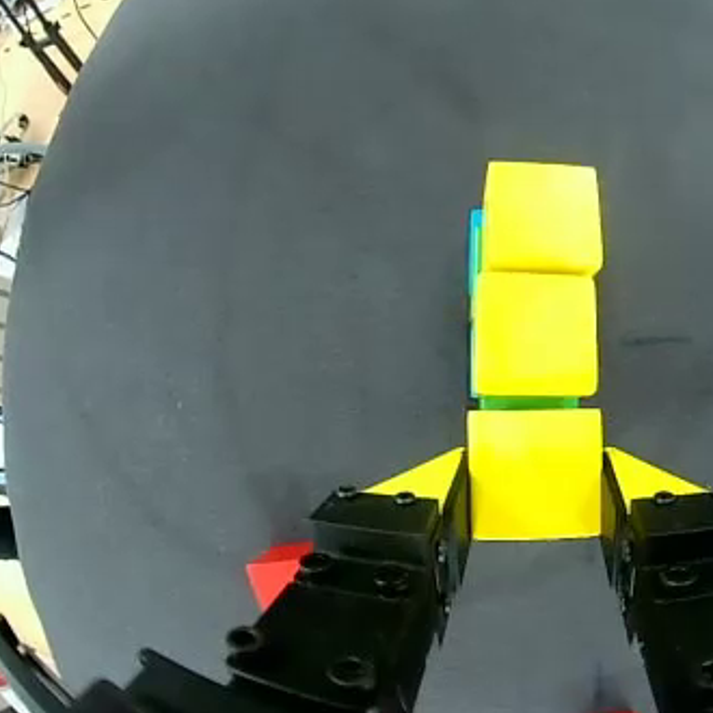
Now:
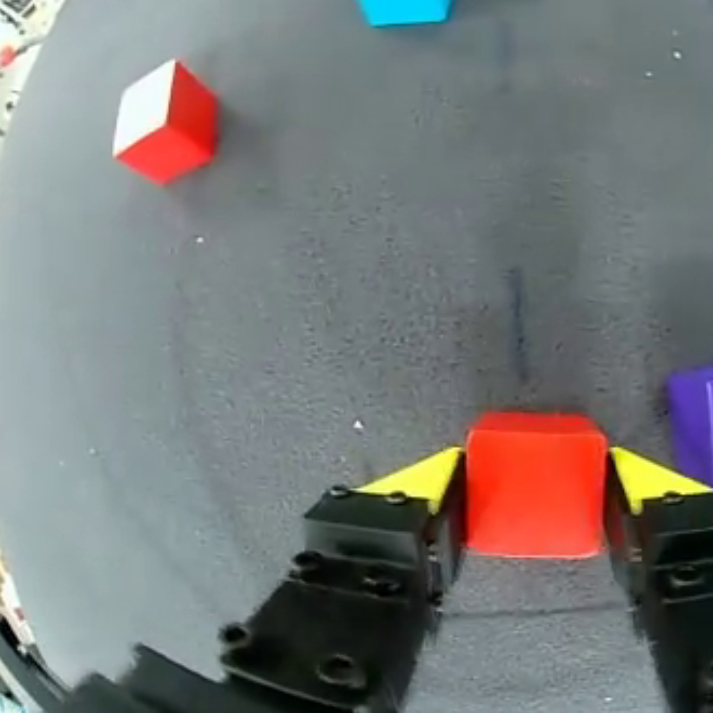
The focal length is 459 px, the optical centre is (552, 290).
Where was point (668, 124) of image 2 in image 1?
hidden
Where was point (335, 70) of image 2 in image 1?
hidden
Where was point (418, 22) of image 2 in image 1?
hidden
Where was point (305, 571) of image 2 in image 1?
on the gripper
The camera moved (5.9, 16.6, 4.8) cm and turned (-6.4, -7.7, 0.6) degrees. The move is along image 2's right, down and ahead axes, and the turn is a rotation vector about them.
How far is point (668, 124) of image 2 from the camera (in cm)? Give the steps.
Same point in image 1: hidden, so can't triangulate
Depth by eye ≈ 13.4 cm
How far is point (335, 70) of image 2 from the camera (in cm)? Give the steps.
Same point in image 1: hidden, so can't triangulate
Depth by eye ≈ 13.3 cm
